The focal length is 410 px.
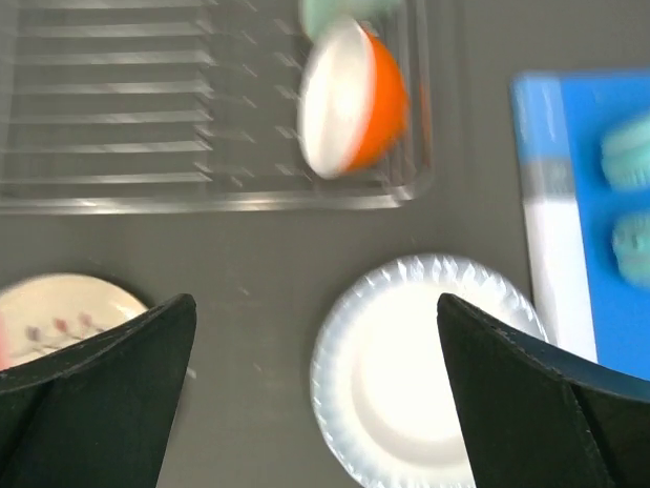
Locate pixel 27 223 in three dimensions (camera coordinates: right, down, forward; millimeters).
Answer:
(-292, -20, 401)

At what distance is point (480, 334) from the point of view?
109 millimetres

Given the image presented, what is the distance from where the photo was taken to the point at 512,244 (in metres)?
0.40

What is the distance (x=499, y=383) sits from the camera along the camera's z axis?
3.84 inches

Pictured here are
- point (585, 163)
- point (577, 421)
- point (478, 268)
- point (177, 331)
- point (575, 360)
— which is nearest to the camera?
point (577, 421)

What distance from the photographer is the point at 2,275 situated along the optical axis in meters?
0.39

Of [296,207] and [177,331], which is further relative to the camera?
[296,207]

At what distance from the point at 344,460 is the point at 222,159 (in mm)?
297

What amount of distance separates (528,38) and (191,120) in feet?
1.19

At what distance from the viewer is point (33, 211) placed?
15.85 inches

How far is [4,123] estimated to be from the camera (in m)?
0.41

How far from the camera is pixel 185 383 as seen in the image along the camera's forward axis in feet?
1.25

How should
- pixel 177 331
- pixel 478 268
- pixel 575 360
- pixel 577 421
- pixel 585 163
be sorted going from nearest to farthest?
pixel 577 421 < pixel 575 360 < pixel 177 331 < pixel 478 268 < pixel 585 163

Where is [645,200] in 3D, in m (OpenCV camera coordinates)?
(0.314, -0.043, 0.398)

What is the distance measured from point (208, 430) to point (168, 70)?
0.36 m

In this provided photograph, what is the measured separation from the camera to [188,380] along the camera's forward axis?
38.2 centimetres

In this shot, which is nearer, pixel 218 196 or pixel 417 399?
pixel 417 399

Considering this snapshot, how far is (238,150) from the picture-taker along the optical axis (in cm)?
41.2

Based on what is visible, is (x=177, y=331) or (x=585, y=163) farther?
(x=585, y=163)

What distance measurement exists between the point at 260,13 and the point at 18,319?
0.39 meters

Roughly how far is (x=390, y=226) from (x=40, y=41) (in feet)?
1.35

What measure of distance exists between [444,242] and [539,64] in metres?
0.22

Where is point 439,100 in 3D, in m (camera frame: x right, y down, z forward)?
(0.117, -0.147, 0.421)
